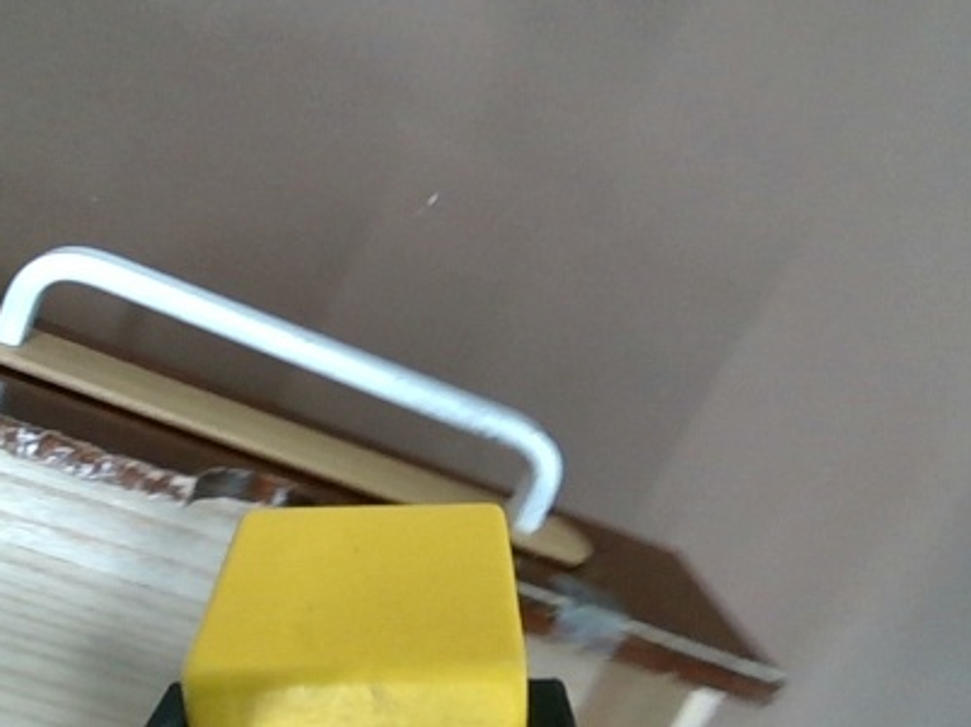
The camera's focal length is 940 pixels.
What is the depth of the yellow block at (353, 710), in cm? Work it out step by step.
Real span ≈ 4.8 cm
Edge pixels: (187, 714), (525, 707)
Span in the image = √((525 − 187)² + (714 − 707)²) = 338 px
Depth = focal length × real span / span in the image = 940 × 4.8 / 338 = 13.3 cm
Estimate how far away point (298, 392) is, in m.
0.415
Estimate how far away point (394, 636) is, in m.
0.137
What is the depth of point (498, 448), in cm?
43.5
